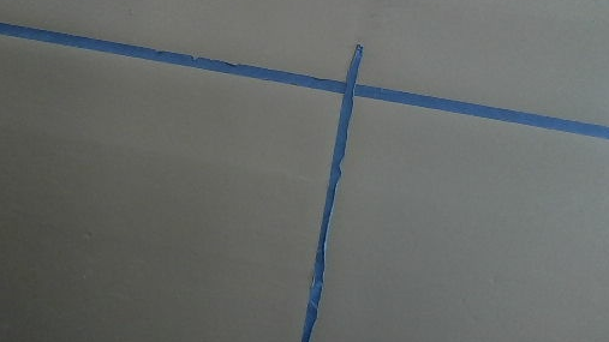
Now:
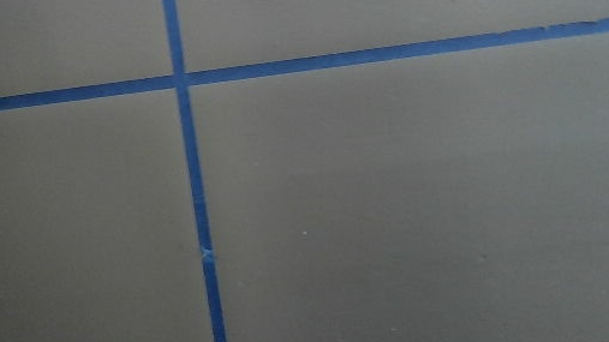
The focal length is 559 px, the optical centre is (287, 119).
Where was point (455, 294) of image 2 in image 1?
[56, 260]
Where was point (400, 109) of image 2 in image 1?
[60, 88]
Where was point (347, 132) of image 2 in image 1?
[12, 94]
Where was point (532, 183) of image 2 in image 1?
[147, 182]
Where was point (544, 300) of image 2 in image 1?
[128, 288]
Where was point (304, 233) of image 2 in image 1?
out of view
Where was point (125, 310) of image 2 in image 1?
out of view
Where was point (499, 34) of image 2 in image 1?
[156, 51]
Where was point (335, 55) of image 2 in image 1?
[24, 28]
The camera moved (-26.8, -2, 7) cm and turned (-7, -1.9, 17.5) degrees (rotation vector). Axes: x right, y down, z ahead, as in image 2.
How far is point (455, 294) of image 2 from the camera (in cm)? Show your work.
Match in image 1: (56, 260)
Lens distortion: small
Without the rotation = (56, 260) rotated by (7, 1.9, -17.5) degrees = (124, 246)
Parallax in x = 124 − 455 = -331 px
Pixels from centre = 124 − 287 = -163 px
Depth = (focal length × move right − pixels from centre × move ahead) / parallax = (559 × (-26.8) − (-163) × 7) / (-331) = (-14981.2 − (-1141)) / (-331) = -13840.2 / (-331) = 41.8 cm
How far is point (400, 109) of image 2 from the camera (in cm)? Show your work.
Match in image 1: (60, 88)
Lens distortion: small
Without the rotation = (60, 88) rotated by (7, 1.9, -17.5) degrees = (71, 88)
Parallax in x = 71 − 400 = -329 px
Pixels from centre = 71 − 287 = -216 px
Depth = (focal length × move right − pixels from centre × move ahead) / parallax = (559 × (-26.8) − (-216) × 7) / (-329) = (-14981.2 − (-1512)) / (-329) = -13469.2 / (-329) = 40.9 cm
